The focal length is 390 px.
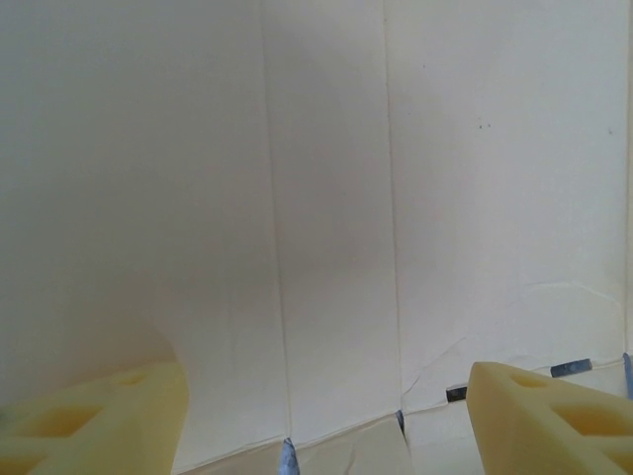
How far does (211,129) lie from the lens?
97 mm

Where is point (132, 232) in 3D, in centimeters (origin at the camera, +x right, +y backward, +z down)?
(-4.4, -9.1, -0.1)

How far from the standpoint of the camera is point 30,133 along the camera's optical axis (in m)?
0.08

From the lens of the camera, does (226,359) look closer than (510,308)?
Yes

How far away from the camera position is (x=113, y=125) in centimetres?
8.8

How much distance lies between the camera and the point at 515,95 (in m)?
0.15

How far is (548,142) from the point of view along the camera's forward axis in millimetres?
157

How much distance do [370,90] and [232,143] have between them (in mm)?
47

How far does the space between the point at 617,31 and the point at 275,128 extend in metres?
0.17

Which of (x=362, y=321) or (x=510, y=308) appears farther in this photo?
(x=510, y=308)

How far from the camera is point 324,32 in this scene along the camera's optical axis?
0.11 m

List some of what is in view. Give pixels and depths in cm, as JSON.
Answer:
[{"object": "creased pale card panel", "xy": [325, 199], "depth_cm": 11.3}]

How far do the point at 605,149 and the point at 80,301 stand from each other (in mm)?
213

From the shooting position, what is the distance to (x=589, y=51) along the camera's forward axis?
16.7cm

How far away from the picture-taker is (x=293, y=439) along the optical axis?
4.42 inches

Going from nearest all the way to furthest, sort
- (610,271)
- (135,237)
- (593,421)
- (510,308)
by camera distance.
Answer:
(593,421)
(135,237)
(510,308)
(610,271)

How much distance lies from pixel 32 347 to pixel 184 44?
0.253 ft

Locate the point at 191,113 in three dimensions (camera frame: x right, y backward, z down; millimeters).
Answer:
(-32, -95, -31)
